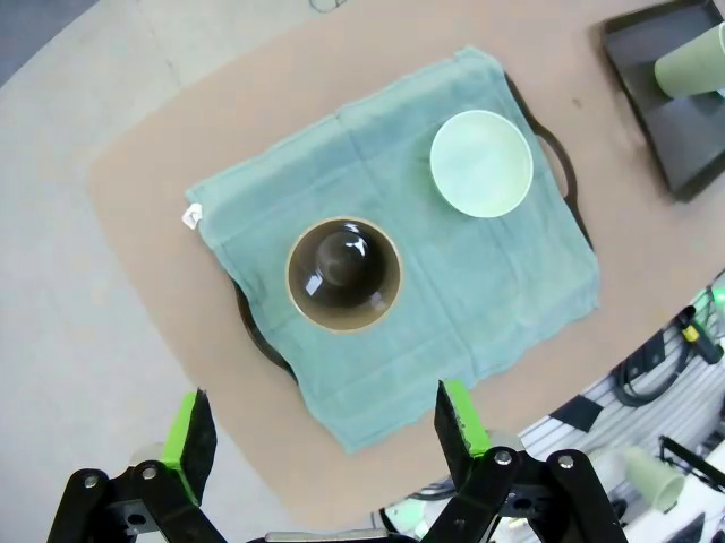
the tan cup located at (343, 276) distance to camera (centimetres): 46
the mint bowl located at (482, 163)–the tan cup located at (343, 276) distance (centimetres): 20
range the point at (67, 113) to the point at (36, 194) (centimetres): 32
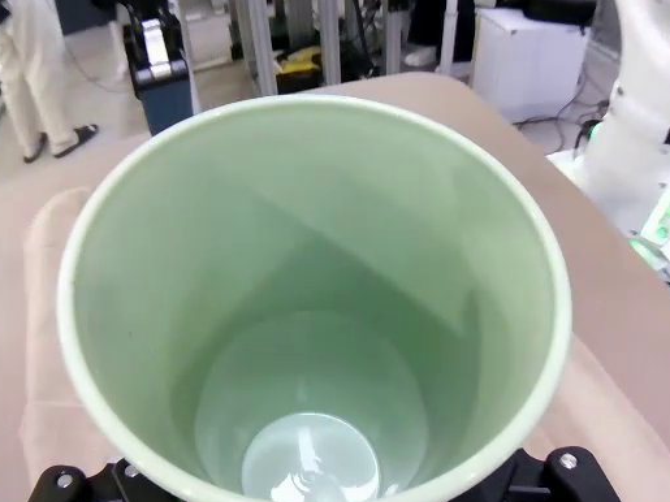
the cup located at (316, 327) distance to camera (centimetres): 16
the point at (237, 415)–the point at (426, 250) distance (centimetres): 9
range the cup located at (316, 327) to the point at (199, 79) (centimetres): 257
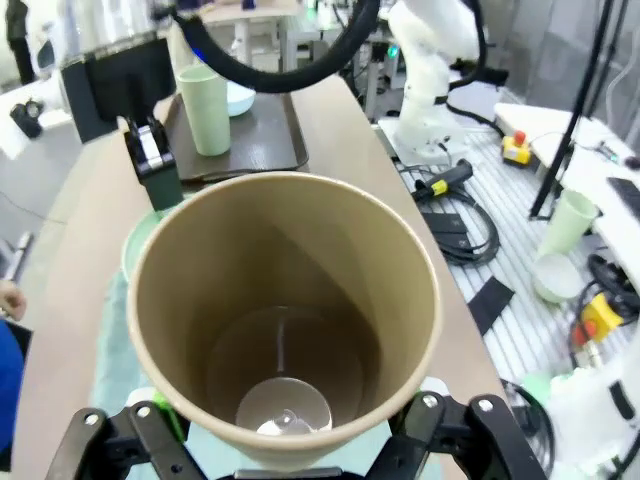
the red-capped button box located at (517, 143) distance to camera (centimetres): 90
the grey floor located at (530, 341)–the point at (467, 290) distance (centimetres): 16
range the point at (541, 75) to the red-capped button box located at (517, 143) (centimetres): 291
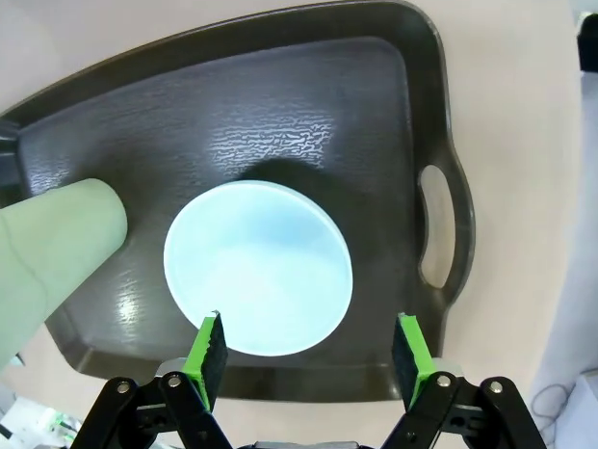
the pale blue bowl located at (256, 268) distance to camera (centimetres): 20
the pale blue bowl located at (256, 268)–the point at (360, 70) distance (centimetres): 13
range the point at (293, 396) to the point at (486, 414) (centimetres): 22
